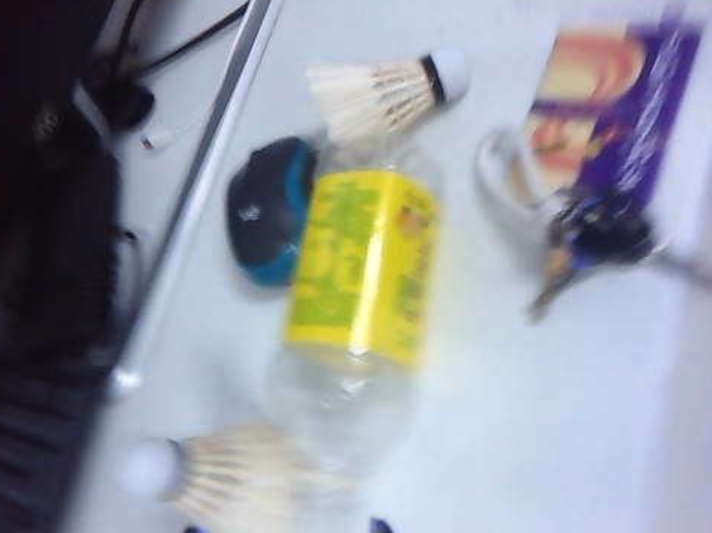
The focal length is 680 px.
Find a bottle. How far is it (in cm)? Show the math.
Location: (341, 373)
Edges: (293, 287), (423, 317)
Size in the image = sqrt((423 - 293)^2 + (317 - 287)^2) = 133 px
True size ≈ 6.1 cm
Distance from the camera = focal length * true size / size in the image = 680 * 6.1 / 133 = 31.2 cm
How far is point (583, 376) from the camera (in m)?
0.287
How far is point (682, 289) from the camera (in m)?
0.281
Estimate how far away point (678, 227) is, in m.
0.291
